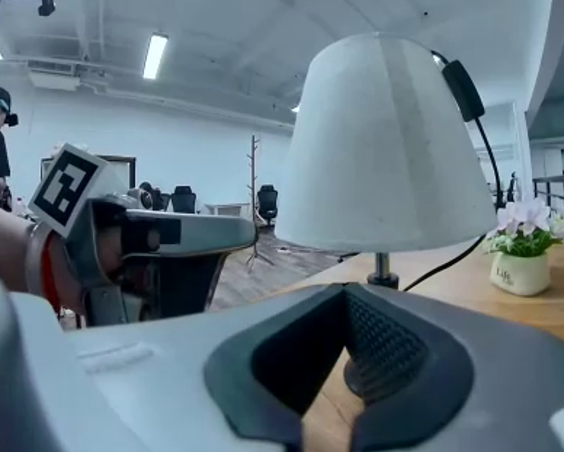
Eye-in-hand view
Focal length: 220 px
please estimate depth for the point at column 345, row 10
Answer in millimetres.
approx. 2106 mm

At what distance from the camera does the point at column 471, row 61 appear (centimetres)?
approx. 219.7 cm

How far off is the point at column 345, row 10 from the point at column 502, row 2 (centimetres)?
approx. 227.4 cm

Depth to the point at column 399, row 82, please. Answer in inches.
approx. 4.4 in

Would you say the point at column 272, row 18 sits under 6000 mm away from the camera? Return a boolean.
true

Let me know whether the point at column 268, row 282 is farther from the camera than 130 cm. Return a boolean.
true

